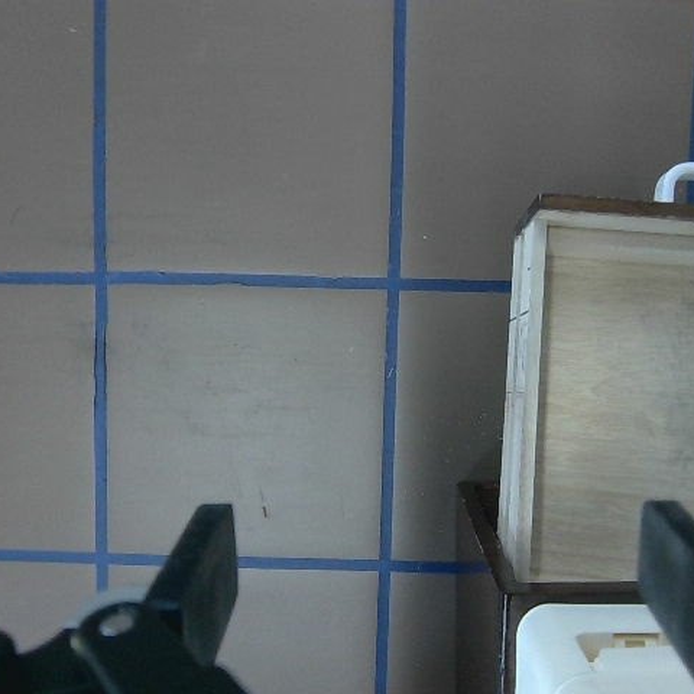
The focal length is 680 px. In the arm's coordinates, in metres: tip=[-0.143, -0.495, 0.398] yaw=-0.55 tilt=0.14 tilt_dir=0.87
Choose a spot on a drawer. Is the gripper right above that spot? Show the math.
Drawer: at (681, 420)
Where the gripper would land: (404, 361)
Offset right in the image: about 0.177 m
Offset up in the image: about -0.031 m
Image right, in the arm's axes = (cos(yaw), sin(yaw)) = (cos(-0.55), sin(-0.55)) = (0.853, -0.523)
Image up, in the arm's axes = (-sin(yaw), cos(yaw)) = (0.523, 0.853)
Move = offset right * image right + offset up * image up = 0.177 * (0.853, -0.523) + (-0.031) * (0.523, 0.853) = (0.135, -0.119) m
New position = tip + move = (-0.143, -0.495) + (0.135, -0.119) = (-0.008, -0.614) m
Length of the move = sqrt(0.135^2 + (-0.119)^2) = 0.180 m
Lined up (within 0.02 m)? 0.180 >= 0.02, so no
